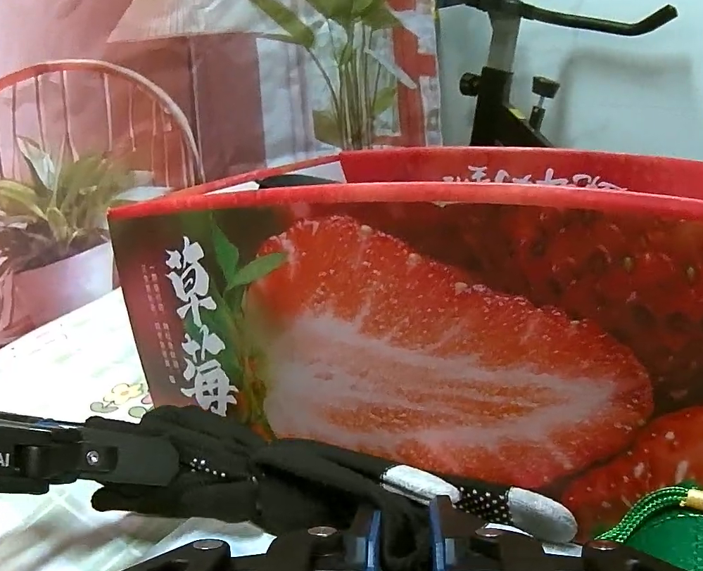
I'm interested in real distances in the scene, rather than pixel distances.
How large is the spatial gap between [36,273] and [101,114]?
0.214 meters

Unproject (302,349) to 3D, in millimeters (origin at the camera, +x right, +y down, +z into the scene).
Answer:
(-19, 24, 201)

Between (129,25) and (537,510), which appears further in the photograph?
(129,25)

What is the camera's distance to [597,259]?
0.440ft

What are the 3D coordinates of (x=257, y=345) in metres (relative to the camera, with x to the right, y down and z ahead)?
(-0.039, 0.024, 0.214)

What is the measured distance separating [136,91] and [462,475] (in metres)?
0.647

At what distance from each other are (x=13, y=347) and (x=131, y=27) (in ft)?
1.401

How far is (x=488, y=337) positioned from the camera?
159 millimetres

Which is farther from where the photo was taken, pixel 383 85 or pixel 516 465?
pixel 383 85

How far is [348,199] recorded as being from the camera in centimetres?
17.1

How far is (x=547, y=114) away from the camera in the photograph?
123.0cm

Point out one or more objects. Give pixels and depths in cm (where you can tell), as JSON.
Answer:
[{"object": "green pouch", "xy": [698, 548]}, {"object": "black knit glove", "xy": [290, 477], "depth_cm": 16.5}, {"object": "red box", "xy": [501, 344], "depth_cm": 15.8}]

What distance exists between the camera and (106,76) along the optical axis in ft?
1.947

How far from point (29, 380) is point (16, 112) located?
0.353 meters

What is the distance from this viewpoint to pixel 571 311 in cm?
14.3

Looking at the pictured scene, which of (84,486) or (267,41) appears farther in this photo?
(267,41)

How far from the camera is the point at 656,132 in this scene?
1.025 m

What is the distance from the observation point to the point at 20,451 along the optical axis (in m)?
0.113
